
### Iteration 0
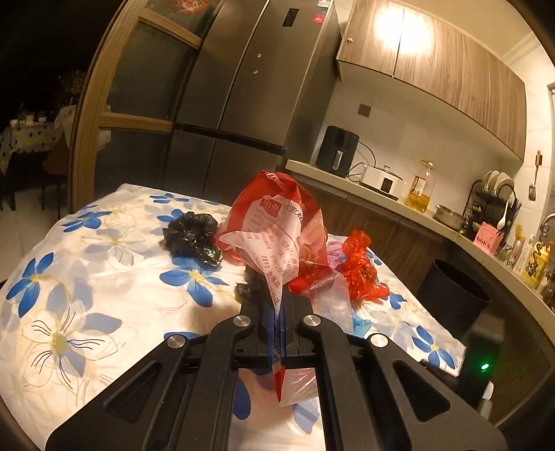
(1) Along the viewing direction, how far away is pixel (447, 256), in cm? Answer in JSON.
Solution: {"answer_cm": 86.4}
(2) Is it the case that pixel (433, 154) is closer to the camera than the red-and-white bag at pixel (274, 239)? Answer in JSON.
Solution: {"answer": false}
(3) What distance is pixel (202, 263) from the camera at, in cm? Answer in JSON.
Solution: {"answer_cm": 28.4}
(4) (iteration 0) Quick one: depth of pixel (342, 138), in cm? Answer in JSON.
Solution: {"answer_cm": 121.5}

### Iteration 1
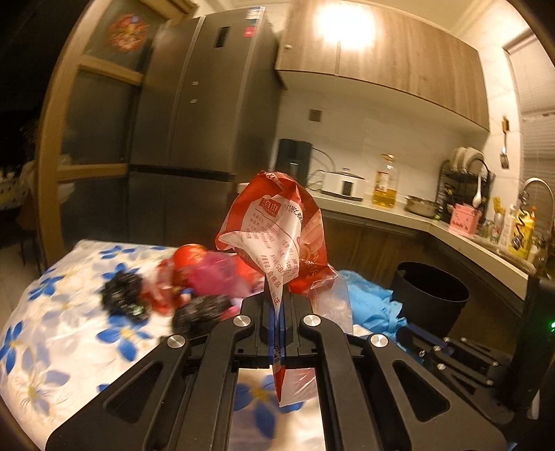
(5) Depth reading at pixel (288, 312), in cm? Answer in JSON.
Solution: {"answer_cm": 9.1}
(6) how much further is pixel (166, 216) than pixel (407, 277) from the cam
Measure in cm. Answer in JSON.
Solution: {"answer_cm": 50.5}
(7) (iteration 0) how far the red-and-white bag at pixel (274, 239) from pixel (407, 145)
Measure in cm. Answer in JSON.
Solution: {"answer_cm": 161.4}
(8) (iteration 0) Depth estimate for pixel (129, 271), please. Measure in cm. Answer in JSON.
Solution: {"answer_cm": 20.6}
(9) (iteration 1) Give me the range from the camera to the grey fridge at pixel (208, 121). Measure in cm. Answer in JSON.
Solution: {"answer_cm": 86.8}
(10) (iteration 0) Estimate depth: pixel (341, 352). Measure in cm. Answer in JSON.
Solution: {"answer_cm": 6.3}
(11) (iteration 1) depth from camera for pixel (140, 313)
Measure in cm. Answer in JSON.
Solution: {"answer_cm": 25.1}
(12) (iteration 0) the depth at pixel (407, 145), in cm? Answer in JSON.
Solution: {"answer_cm": 127.3}
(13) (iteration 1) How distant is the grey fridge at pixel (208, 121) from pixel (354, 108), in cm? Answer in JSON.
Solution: {"answer_cm": 106.0}
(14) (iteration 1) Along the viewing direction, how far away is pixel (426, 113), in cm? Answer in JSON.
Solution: {"answer_cm": 106.3}
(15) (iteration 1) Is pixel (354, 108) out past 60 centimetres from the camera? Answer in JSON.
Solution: {"answer": true}
